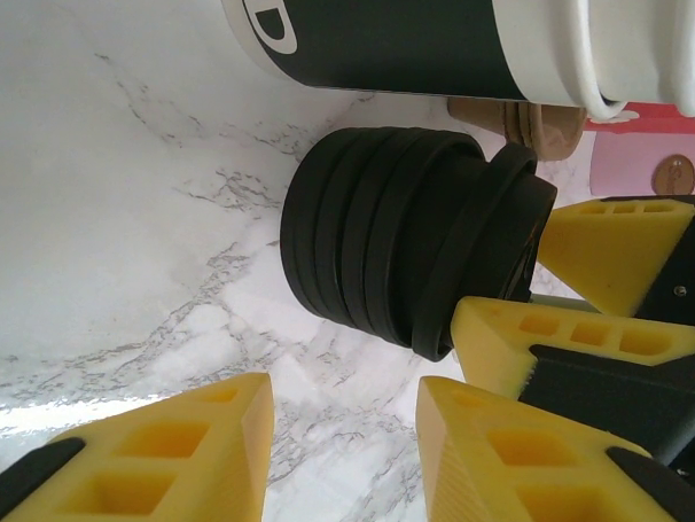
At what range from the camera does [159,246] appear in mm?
141

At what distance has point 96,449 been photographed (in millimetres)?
62

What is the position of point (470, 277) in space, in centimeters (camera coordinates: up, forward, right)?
(-0.5, 14.6, 4.0)

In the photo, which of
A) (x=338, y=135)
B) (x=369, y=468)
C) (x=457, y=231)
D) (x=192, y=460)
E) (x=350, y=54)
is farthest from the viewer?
(x=369, y=468)

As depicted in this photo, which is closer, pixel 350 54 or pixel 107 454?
pixel 107 454

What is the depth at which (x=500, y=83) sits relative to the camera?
102 mm

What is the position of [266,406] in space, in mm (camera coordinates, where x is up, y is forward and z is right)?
(-29, 88, -16)

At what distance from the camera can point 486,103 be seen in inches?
9.28

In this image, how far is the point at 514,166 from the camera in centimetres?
14.8

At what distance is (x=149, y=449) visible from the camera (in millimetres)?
70

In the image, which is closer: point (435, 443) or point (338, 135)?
point (435, 443)

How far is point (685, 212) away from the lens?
169mm

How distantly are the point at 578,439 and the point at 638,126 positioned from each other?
363 mm

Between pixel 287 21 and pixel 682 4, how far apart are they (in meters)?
0.09

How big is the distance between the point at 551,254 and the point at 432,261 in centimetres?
8.2

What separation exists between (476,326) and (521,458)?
6.2 centimetres

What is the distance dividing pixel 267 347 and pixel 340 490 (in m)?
0.12

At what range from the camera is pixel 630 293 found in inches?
7.44

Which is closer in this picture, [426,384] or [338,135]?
[426,384]

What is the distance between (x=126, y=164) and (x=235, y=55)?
0.173 feet

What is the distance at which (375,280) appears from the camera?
156 mm

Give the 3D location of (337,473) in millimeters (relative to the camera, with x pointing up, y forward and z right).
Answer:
(-116, 244, -5)

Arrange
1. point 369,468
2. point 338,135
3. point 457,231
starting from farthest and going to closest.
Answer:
point 369,468, point 338,135, point 457,231
